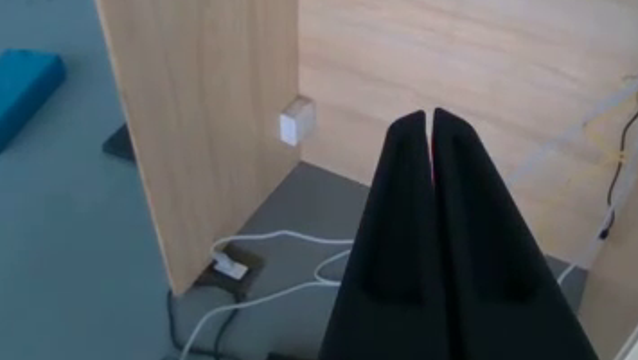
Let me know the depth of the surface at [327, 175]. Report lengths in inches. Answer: 56.7
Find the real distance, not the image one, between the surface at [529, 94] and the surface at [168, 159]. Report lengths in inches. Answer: 25.9
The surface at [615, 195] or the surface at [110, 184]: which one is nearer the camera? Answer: surface at [615, 195]
